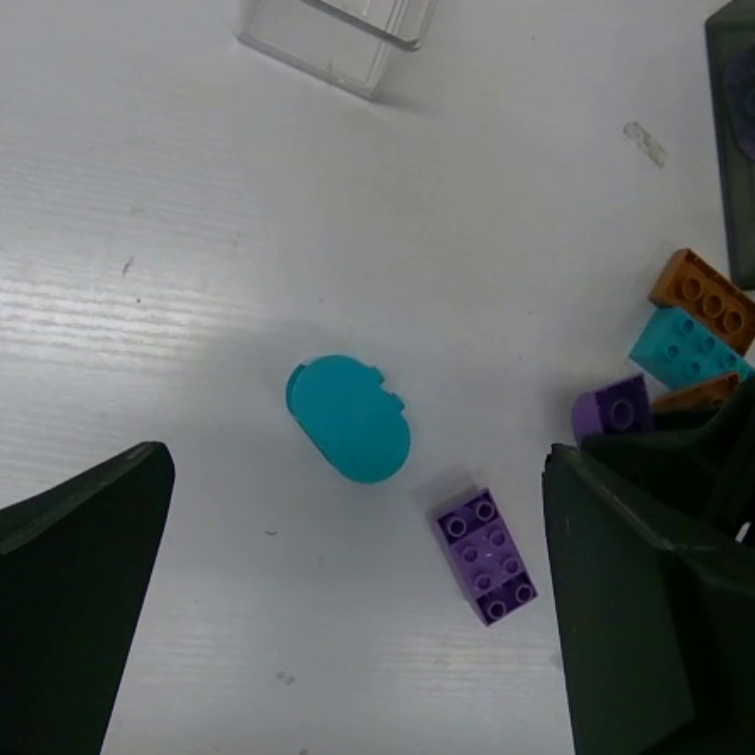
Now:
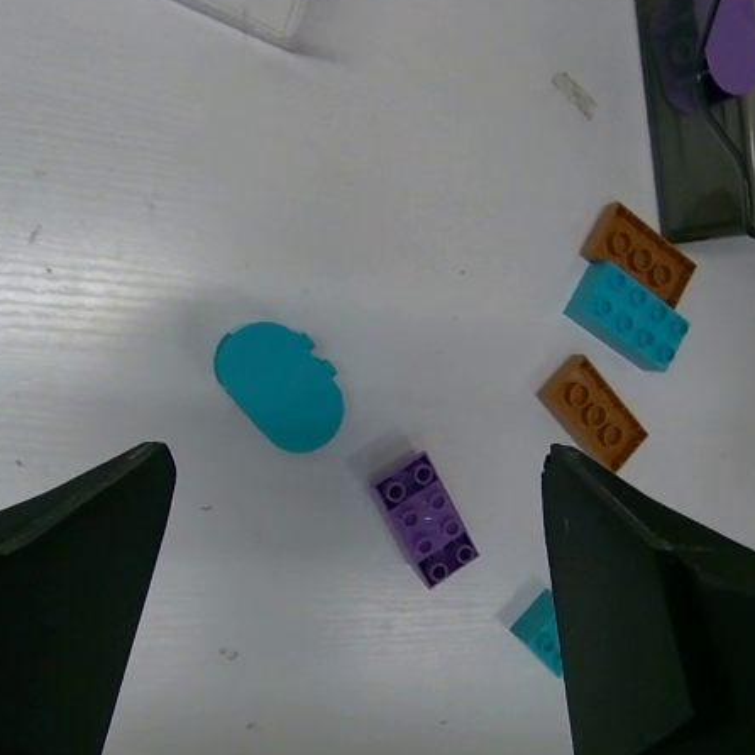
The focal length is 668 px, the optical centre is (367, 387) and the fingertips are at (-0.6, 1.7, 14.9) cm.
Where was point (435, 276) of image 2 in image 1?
[503, 316]
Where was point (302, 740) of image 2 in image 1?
out of view
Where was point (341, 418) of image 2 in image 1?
[407, 452]
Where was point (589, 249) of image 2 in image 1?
[658, 294]
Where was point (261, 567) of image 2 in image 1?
[321, 594]
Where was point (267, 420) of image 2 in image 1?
[335, 450]
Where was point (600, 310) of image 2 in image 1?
[666, 355]
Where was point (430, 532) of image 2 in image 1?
[490, 569]
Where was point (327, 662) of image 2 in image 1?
[381, 694]
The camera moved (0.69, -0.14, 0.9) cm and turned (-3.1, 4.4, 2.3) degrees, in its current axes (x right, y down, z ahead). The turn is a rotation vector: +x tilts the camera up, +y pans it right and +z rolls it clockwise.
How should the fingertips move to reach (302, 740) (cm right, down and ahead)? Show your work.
Match in image 1: out of view, so can't triangulate
Depth by eye ≈ 33.7 cm
Right of the camera ≈ -3.3 cm
Down from the camera ≈ 18.0 cm
From the fingertips = (right, down, depth) - fingertips = (-3.3, 18.0, 33.7) - (-0.6, 1.7, 14.9) = (-2.7, 16.3, 18.8) cm
Between the fingers? no
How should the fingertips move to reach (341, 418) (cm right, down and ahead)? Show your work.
Match in image 1: (407, 452)
Lens distortion: small
Corrected for the turn = (407, 452) rotated by (3.1, -4.4, -2.3) degrees = (357, 415)
Shift in x = 357 - 341 = 16 px
Pixels from centre = 357 - 367 = -10 px
Depth = (focal length × move right - pixels from centre × move ahead) / shift = (668 × 0.69 - (-10) × 0.9) / 16 = (460.92 - (-9)) / 16 = 469.92 / 16 = 29.4 cm
Right of the camera = (x - centre x) × depth / focal length = (341 - 367) × 29.4 / 668 = -1.1 cm
Down from the camera = (y - centre y) × depth / focal length = (418 - 387) × 29.4 / 668 = 1.4 cm
From the fingertips = (right, down, depth) - fingertips = (-1.1, 1.4, 29.4) - (-0.6, 1.7, 14.9) = (-0.5, -0.3, 14.5) cm
Between the fingers? no
